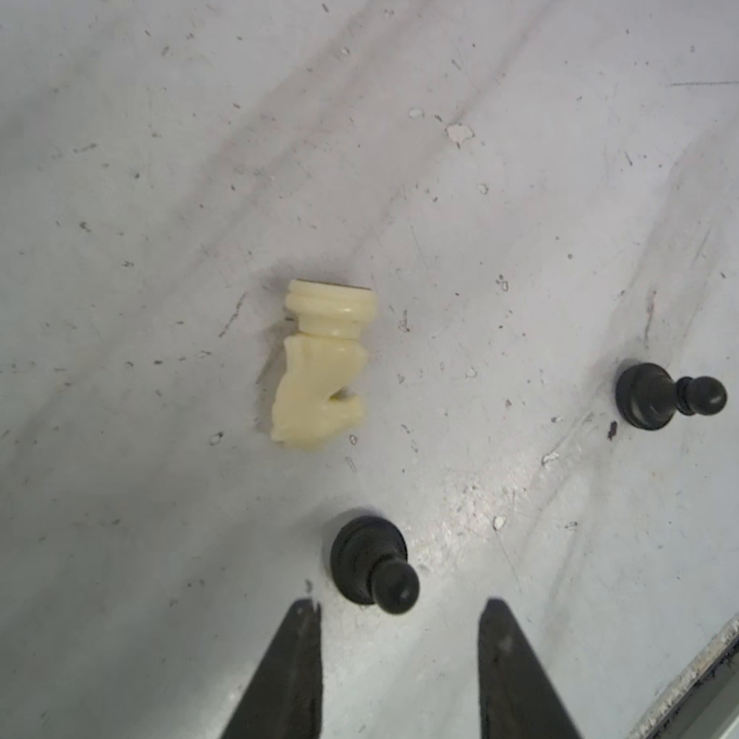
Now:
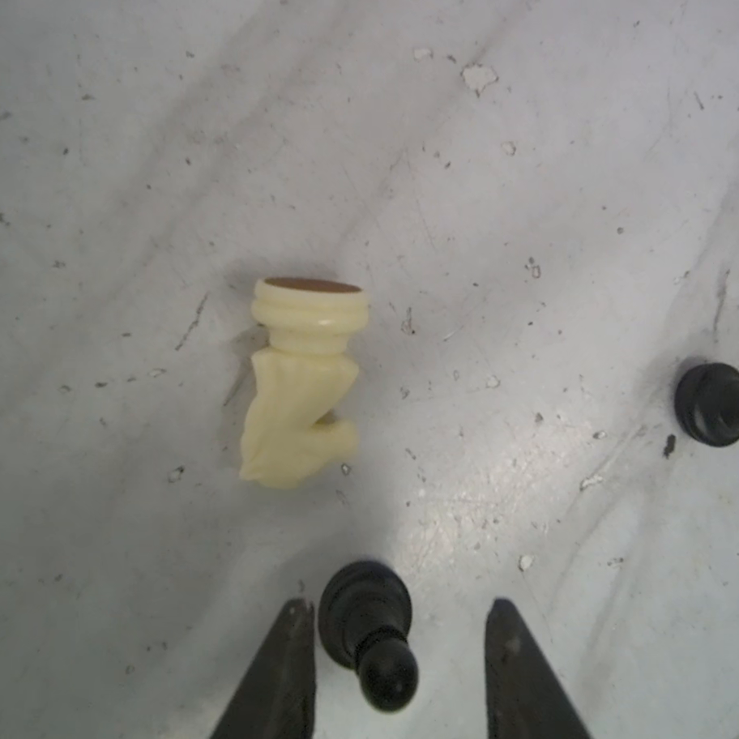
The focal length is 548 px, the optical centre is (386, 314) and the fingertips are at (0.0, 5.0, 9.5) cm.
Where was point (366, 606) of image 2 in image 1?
[372, 545]
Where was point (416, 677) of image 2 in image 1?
[417, 587]
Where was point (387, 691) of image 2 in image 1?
[394, 597]
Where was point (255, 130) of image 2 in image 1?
[286, 165]
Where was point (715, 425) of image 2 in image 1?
[647, 413]
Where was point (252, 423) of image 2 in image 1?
[282, 394]
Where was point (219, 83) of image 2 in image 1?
[259, 128]
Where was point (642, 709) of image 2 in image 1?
[596, 653]
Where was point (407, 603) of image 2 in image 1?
[404, 549]
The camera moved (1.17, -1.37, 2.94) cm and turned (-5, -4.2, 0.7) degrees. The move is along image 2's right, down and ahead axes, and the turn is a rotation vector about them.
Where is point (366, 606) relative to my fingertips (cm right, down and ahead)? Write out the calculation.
Same point in image 1: (372, 545)
Lens distortion: small
Corrected for the turn = (372, 545) rotated by (5, 4.2, -0.7) degrees = (414, 491)
Shift in y = 491 - 606 = -115 px
Pixels from centre = 491 - 314 = 177 px
Depth = (focal length * move down - pixels from centre * move ahead) / shift = (548 * (-1.37) - 177 * 2.94) / (-115) = (-750.76 - 520.38) / (-115) = -1271.14 / (-115) = 11.1 cm
Right of the camera ≈ -0.4 cm
Down from the camera ≈ 5.5 cm
Offset = (right, down, depth) - fingertips = (-0.4, 5.5, 11.1) - (0.0, 5.0, 9.5) = (-0.4, 0.5, 1.6) cm
Between the fingers? maybe
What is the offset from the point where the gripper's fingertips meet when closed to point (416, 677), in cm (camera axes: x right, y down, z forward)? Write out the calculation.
Same point in image 1: (417, 587)
Lens distortion: small
Corrected for the turn = (417, 587) rotated by (5, 4.2, -0.7) degrees = (459, 531)
Shift in y = 531 - 677 = -146 px
Pixels from centre = 531 - 314 = 217 px
Depth = (focal length * move down - pixels from centre * move ahead) / shift = (548 * (-1.37) - 217 * 2.94) / (-146) = (-750.76 - 637.98) / (-146) = -1388.74 / (-146) = 9.5 cm
Right of the camera ≈ 0.5 cm
Down from the camera ≈ 5.9 cm
Offset = (right, down, depth) - fingertips = (0.5, 5.9, 9.5) - (0.0, 5.0, 9.5) = (0.5, 0.9, 0.0) cm
Between the fingers? yes
